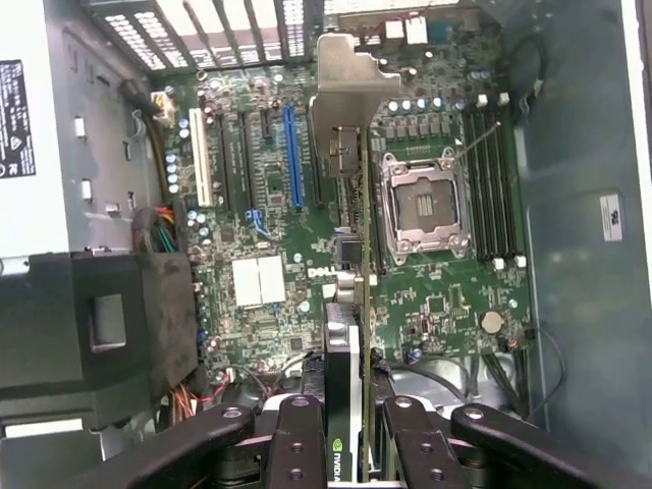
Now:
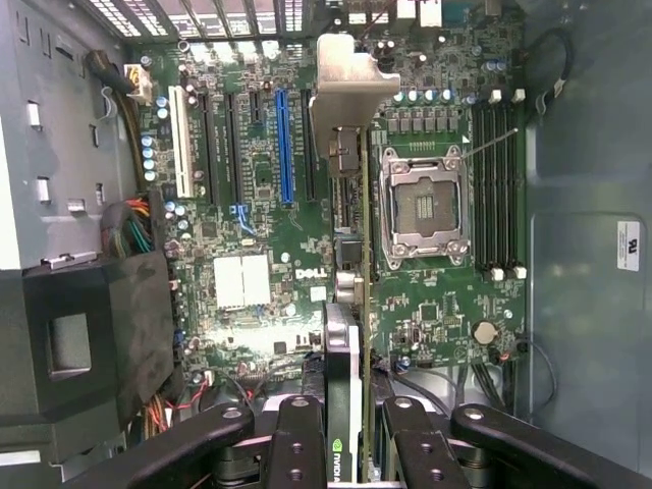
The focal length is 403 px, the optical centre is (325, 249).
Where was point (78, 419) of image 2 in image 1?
[115, 390]
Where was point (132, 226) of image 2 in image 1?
[159, 231]
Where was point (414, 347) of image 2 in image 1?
[424, 338]
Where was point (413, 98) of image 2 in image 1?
[407, 107]
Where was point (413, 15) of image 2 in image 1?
[401, 35]
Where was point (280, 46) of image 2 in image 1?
[286, 70]
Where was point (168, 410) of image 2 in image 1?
[193, 401]
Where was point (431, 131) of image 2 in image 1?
[426, 136]
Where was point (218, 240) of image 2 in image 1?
[236, 245]
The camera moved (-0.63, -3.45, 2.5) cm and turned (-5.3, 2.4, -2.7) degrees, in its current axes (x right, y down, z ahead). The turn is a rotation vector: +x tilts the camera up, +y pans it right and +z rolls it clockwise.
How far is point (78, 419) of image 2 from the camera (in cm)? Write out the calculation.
Same point in image 1: (115, 390)
Lens distortion: small
With the camera's turn undone = (115, 390) rotated by (5.3, -2.4, 2.7) degrees = (93, 342)
Shift in y = 342 - 419 = -77 px
Pixels from centre = 342 - 249 = 93 px
Depth = (focal length * move down - pixels from centre * move ahead) / shift = (403 * (-3.45) - 93 * 2.5) / (-77) = (-1390.35 - 232.5) / (-77) = -1622.85 / (-77) = 21.1 cm
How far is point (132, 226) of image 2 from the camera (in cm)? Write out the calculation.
Same point in image 1: (159, 231)
Lens distortion: small
With the camera's turn undone = (159, 231) rotated by (5.3, -2.4, 2.7) degrees = (139, 184)
Shift in y = 184 - 226 = -42 px
Pixels from centre = 184 - 249 = -65 px
Depth = (focal length * move down - pixels from centre * move ahead) / shift = (403 * (-3.45) - (-65) * 2.5) / (-42) = (-1390.35 - (-162.5)) / (-42) = -1227.85 / (-42) = 29.2 cm
